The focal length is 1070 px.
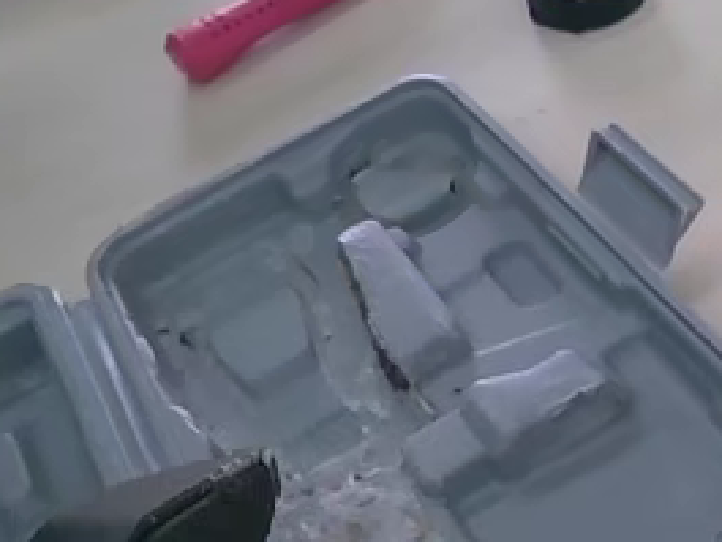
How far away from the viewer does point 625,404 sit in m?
0.25

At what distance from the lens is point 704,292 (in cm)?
27.6

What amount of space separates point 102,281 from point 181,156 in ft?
0.27

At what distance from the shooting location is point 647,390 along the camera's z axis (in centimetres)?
24.6

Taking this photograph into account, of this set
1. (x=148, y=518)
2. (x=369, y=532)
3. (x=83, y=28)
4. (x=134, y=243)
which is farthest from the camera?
(x=83, y=28)

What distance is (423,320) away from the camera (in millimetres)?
276

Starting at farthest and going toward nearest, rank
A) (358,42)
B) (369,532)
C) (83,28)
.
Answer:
(83,28), (358,42), (369,532)

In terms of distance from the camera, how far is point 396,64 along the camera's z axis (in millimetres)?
395

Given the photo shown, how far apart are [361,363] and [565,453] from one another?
6.5 centimetres

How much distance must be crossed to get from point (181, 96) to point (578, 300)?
0.20 meters

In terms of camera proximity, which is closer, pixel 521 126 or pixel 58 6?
pixel 521 126

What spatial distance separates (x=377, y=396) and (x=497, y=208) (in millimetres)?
68

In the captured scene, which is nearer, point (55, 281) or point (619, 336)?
point (619, 336)

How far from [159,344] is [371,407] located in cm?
7.3

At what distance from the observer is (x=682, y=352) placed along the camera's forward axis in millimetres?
245

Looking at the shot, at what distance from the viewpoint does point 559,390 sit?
24.5 centimetres

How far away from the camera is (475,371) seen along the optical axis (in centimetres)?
26.7

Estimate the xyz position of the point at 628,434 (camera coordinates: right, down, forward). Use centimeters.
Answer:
(6.2, 3.8, 24.1)

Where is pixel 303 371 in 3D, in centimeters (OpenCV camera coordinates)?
(-1.4, 2.7, 28.8)

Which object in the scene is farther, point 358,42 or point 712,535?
point 358,42

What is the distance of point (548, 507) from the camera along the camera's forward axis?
0.23 meters

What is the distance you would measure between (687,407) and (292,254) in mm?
130

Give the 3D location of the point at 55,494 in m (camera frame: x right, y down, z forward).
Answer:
(-0.076, 0.057, 0.281)
